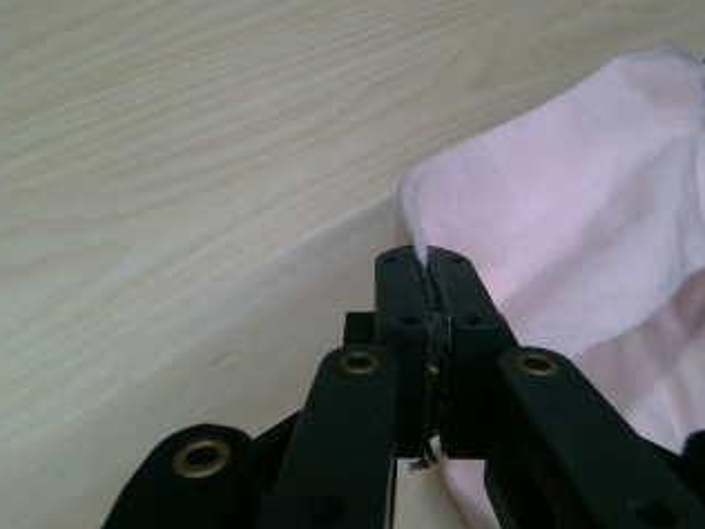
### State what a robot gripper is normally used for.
Grasping and holding objects

### What's the distance from my viewpoint to the point near x=619, y=197?
149 millimeters

### Estimate the camera's range to the fabric near x=496, y=217.
142 millimeters

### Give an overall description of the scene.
A black two-fingered gripper with brass-coloured rings at its joints is pinching the edge of a pale pink cloth. The cloth extends to the right over a light wood-grain surface. The left side of the surface is mostly empty.

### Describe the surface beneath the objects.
It is a light surface with a pale wood-grain pattern.

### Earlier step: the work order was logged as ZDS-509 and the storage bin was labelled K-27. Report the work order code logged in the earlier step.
ZDS-509

### Depth estimate for the spot at pixel x=239, y=447, please.
61 millimeters

